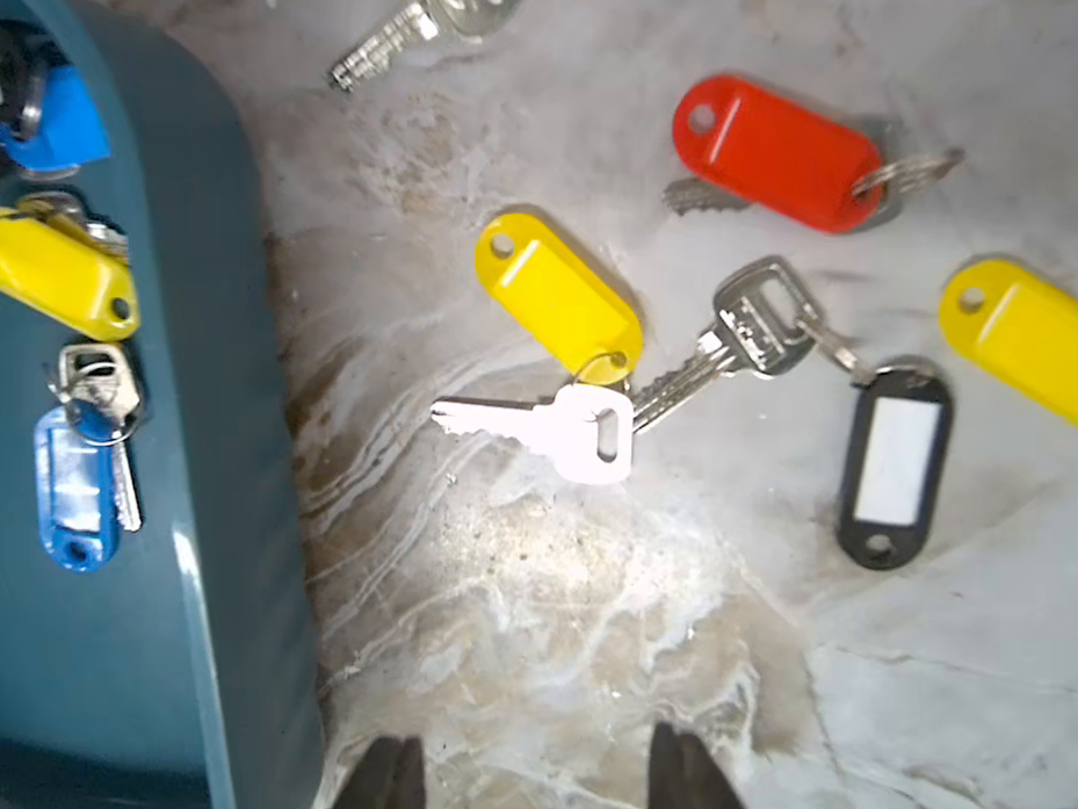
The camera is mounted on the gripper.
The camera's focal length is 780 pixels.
1. How wide is the yellow-tagged key located at column 543, row 283, for grasping purposes (centimeters)? Tell me briefly.
I'd put it at 2.2cm.
2. Checking: how far is the yellow-tagged key located at column 543, row 283 from my camera right now (centimeters)? Tell me briefly.
That's 19.4cm.
3. Guess how far the yellow tag located at column 48, row 268 is from the lens. Use centimeters. Tell me briefly.
That's 20.8cm.
4. At what distance from the camera does the blue tag located at column 79, row 525 appear (centimeters)? Tell me briefly.
It's roughly 22.8cm from the lens.
5. Check the length of the yellow-tagged key located at column 543, row 283. Use centimeters. Tell me briefly.
Approximately 4.9cm.
